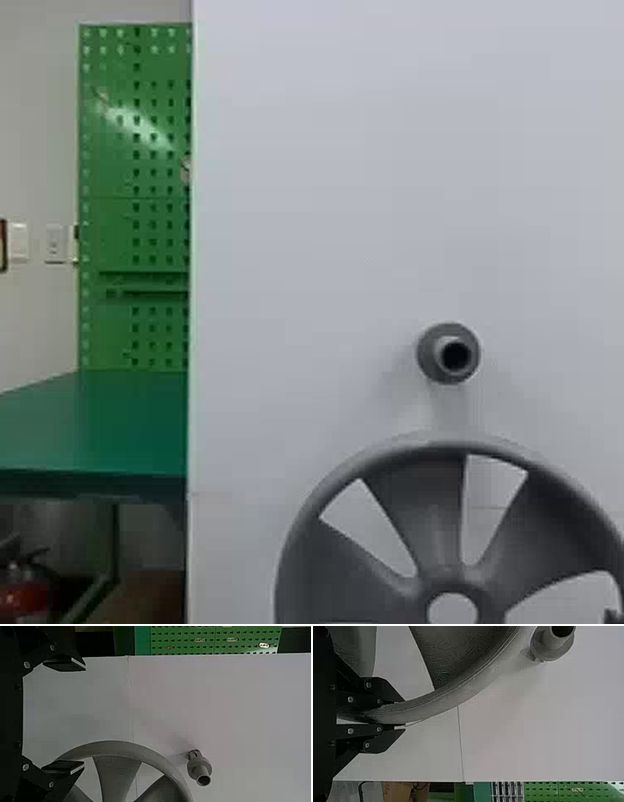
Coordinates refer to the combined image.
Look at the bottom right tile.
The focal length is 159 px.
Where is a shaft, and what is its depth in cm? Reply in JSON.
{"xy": [553, 643], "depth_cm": 25.2}
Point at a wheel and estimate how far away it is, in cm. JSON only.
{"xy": [441, 701], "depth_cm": 10.8}
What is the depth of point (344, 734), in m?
0.091
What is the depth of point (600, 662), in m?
0.335
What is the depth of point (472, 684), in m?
0.106
